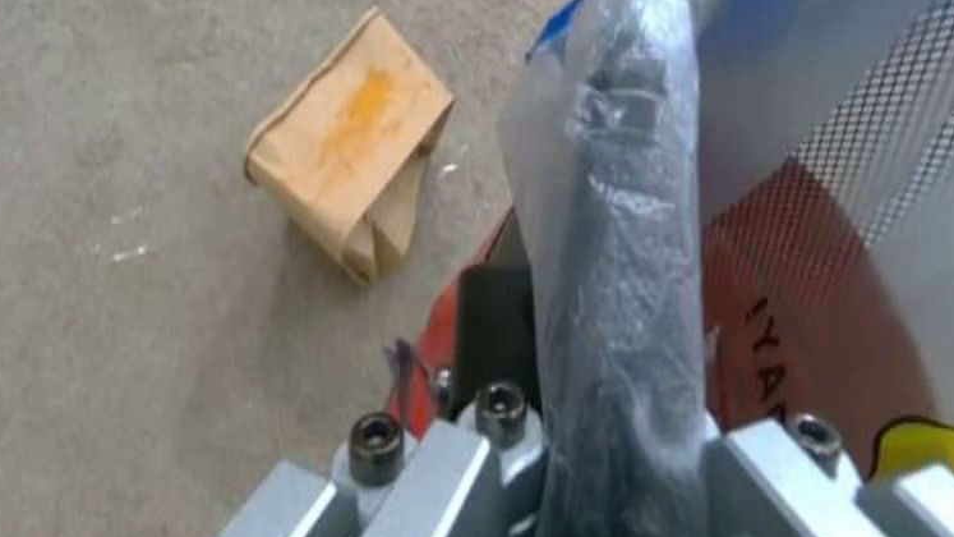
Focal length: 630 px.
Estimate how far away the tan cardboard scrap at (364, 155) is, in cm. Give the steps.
Physical span ≈ 13.4 cm
Edge pixels: (300, 223), (438, 79)
Span in the image = √((438 − 300)² + (223 − 79)²) = 199 px
Depth = focal length × physical span ÷ span in the image = 630 × 13.4 ÷ 199 = 42.4 cm
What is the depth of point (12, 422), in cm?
37.9
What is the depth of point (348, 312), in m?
0.46
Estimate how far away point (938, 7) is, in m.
0.17
